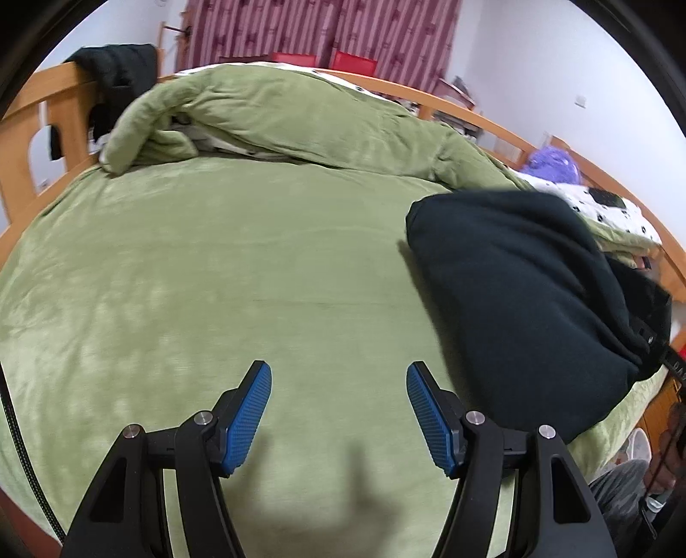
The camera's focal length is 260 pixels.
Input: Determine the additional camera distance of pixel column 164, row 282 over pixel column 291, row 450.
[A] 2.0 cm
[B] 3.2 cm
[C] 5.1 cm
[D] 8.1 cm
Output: [D]
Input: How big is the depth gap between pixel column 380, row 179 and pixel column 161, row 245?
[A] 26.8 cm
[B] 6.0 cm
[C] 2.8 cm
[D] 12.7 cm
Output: [A]
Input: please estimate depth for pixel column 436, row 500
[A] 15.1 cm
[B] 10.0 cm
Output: [A]
